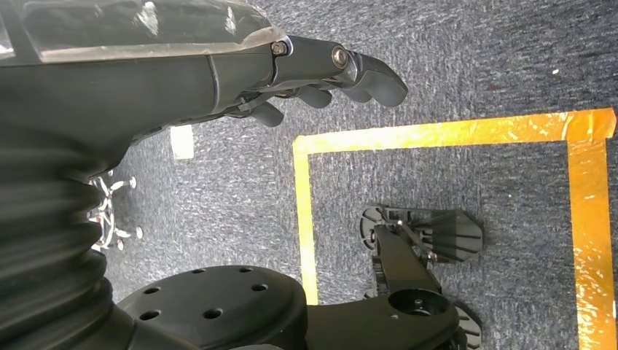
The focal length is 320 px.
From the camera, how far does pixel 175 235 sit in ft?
3.599

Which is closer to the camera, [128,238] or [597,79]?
[597,79]

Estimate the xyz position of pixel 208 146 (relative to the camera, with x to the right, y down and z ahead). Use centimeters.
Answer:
(-31.0, -7.8, 96.0)

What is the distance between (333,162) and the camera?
736mm

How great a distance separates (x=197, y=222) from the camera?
102.8cm

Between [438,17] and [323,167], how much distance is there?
386 millimetres

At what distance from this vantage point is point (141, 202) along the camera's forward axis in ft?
3.907

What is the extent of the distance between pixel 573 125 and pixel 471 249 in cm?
26.5

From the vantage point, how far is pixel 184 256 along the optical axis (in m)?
1.083

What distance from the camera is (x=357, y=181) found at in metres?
0.710

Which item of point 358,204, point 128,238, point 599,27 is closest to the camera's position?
point 599,27

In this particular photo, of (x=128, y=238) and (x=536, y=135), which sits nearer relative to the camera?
(x=536, y=135)

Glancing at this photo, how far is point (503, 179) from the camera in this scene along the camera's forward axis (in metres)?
0.557

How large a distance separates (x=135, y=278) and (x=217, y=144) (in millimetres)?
758

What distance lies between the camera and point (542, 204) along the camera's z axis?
20.88 inches

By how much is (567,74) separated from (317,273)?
0.643 metres

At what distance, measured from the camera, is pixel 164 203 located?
111.0 centimetres

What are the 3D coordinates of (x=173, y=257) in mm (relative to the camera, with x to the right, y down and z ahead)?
(-489, 303, 1122)

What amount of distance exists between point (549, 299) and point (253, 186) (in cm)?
68.7

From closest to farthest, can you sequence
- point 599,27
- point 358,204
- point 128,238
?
1. point 599,27
2. point 358,204
3. point 128,238

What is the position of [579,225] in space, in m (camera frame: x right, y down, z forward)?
(0.441, 0.087, 0.507)

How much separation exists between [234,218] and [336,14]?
0.612 meters
